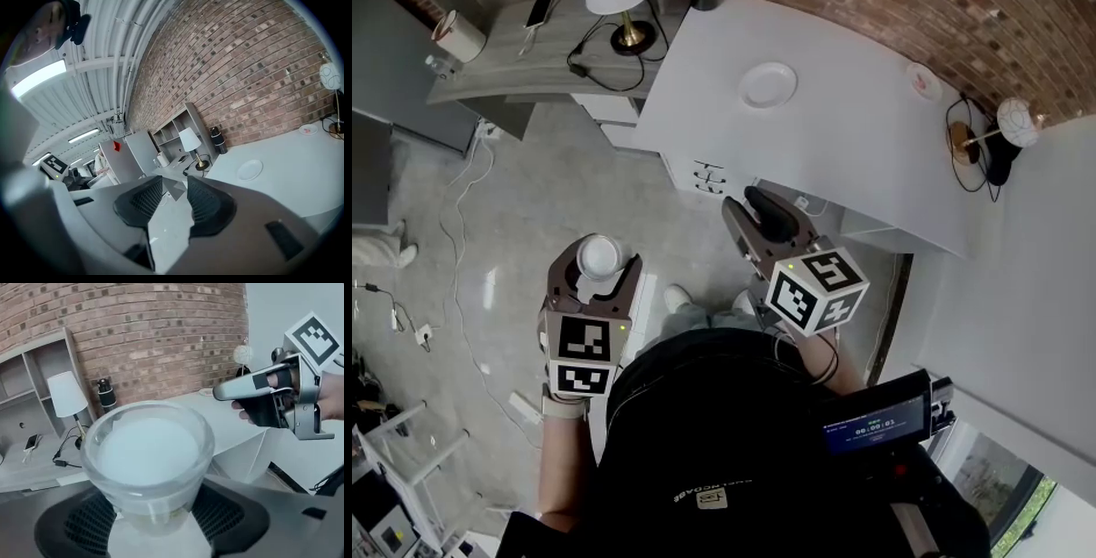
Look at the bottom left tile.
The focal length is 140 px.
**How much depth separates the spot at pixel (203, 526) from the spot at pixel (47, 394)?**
about 50cm

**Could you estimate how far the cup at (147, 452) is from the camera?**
about 6cm

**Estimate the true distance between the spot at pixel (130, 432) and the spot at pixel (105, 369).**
about 82cm

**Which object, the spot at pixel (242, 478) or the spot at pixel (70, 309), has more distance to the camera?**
the spot at pixel (242, 478)

